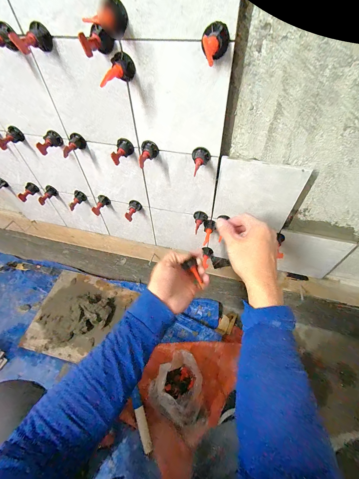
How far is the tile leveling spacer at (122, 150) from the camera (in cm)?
39.1
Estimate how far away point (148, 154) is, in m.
0.369
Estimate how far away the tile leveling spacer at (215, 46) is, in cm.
24.7
